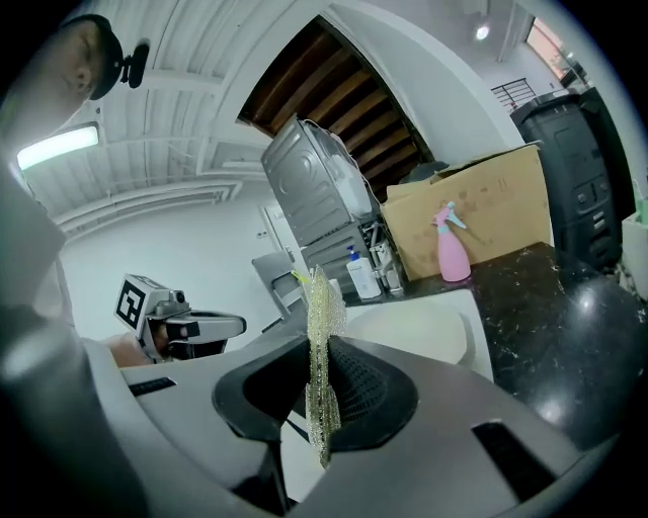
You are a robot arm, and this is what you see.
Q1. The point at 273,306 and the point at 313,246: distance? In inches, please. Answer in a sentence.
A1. The distance is about 64.0 inches.

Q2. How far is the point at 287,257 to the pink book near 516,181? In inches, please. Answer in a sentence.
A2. There isn't a pink book in this view.

